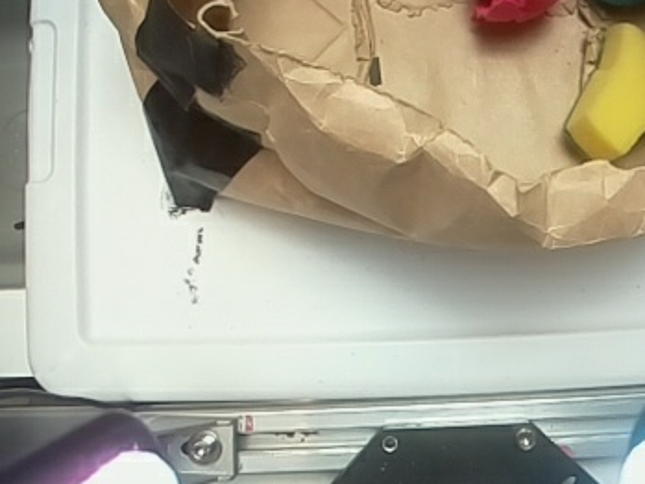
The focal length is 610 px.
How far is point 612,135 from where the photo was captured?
25.8 cm

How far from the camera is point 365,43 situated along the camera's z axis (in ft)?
0.965

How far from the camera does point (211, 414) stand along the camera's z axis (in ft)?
0.994

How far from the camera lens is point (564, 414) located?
285 millimetres

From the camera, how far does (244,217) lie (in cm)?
30.4

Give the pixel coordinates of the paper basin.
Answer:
[372,132]

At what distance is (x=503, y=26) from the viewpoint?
288 millimetres

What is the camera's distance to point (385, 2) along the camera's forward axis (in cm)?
29.6

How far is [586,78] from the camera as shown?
0.906 ft
